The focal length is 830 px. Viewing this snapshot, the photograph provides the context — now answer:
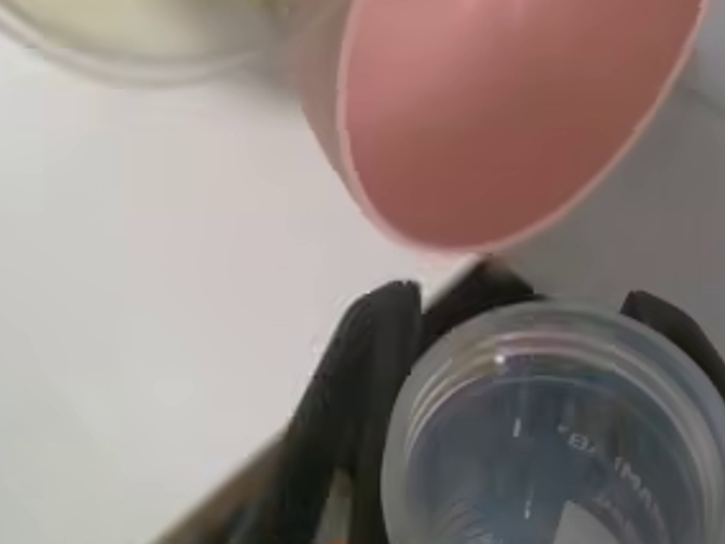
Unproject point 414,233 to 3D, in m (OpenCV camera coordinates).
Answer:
(0.017, -0.012, 0.264)

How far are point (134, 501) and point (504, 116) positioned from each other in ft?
0.75

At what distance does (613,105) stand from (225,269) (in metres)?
0.16

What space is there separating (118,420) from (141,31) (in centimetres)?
15.5

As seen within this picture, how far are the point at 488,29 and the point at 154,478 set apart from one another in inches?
9.21

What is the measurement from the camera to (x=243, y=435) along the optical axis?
38.8cm

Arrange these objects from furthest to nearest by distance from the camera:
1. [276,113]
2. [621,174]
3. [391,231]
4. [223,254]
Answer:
[621,174], [223,254], [276,113], [391,231]

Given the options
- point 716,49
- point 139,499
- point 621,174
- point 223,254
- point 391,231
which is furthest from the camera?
point 621,174

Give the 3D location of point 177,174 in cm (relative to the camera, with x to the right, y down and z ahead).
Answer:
(-6.1, -3.2, 28.8)

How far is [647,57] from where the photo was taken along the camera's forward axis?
294 millimetres

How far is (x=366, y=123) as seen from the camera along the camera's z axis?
0.990ft

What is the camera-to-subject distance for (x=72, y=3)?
23.8 cm

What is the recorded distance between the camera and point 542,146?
1.004 ft

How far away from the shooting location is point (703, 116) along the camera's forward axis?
0.45m

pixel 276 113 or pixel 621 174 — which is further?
pixel 621 174

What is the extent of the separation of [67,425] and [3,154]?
4.56 inches

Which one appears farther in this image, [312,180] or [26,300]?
[312,180]

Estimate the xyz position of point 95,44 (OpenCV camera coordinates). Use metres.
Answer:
(-0.074, -0.063, 0.248)

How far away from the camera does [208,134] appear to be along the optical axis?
28.6cm

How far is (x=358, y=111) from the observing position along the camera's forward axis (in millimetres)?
301

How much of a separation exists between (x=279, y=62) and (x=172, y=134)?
43 millimetres

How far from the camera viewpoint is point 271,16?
0.902 feet

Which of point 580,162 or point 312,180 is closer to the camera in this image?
point 580,162
